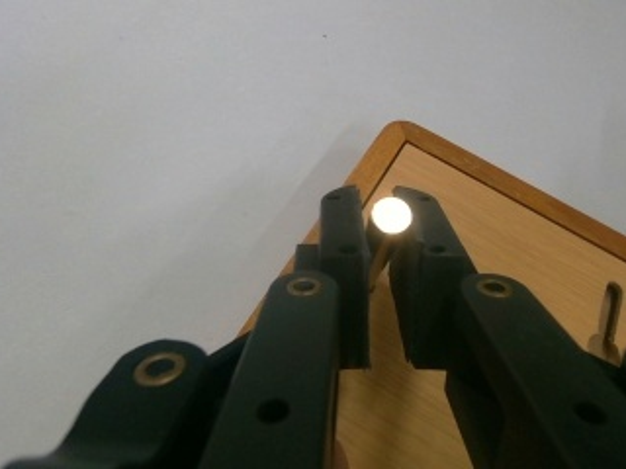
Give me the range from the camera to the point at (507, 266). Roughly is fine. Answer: 11 centimetres, roughly.
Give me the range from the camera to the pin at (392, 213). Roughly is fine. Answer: 10 centimetres, roughly.
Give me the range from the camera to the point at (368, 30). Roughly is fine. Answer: 19 centimetres, roughly.
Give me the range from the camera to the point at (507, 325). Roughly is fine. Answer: 6 centimetres, roughly.
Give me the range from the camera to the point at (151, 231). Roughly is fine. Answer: 13 centimetres, roughly.
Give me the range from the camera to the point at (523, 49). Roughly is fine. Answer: 21 centimetres, roughly.
